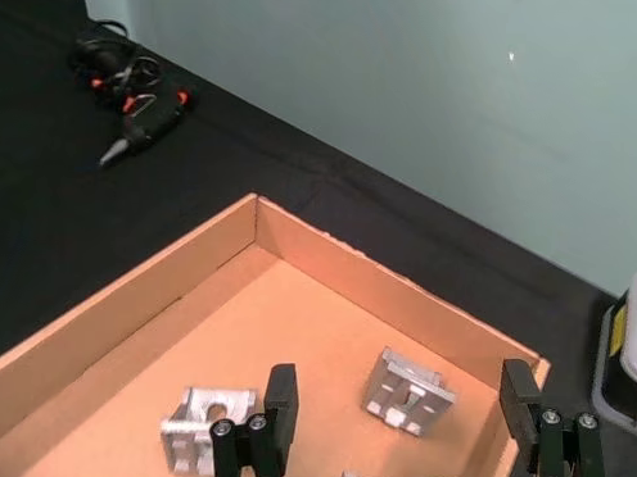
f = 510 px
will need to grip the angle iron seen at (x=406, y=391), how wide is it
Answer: 4.0 centimetres
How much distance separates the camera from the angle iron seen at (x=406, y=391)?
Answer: 23.8 centimetres
